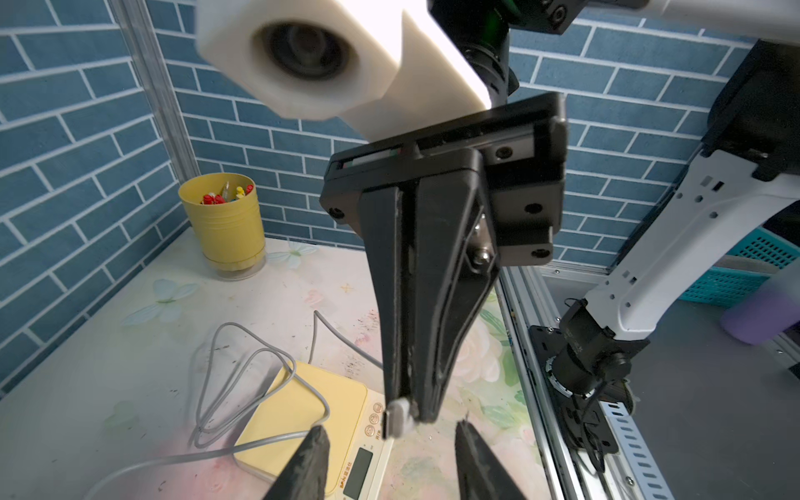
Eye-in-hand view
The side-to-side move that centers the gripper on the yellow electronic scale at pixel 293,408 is 4.8 inches left.
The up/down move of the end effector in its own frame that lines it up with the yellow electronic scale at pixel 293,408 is 8.6 inches down.
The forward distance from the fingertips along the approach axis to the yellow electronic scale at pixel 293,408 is 6.9 inches.
